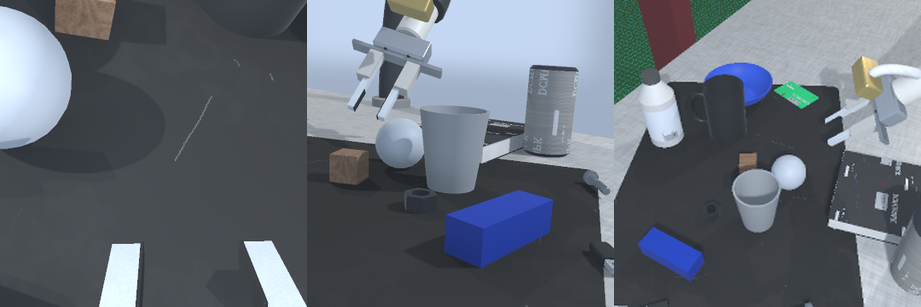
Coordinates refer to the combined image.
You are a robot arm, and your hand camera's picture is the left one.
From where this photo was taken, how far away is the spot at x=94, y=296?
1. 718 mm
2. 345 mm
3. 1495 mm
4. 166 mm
4
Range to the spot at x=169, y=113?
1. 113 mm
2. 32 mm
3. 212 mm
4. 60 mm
3
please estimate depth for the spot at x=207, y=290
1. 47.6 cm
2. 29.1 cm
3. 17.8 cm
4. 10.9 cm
3
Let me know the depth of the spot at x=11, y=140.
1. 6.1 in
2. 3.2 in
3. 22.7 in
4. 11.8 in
1
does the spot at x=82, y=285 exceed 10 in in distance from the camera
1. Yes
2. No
2
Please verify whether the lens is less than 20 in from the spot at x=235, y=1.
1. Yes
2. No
1
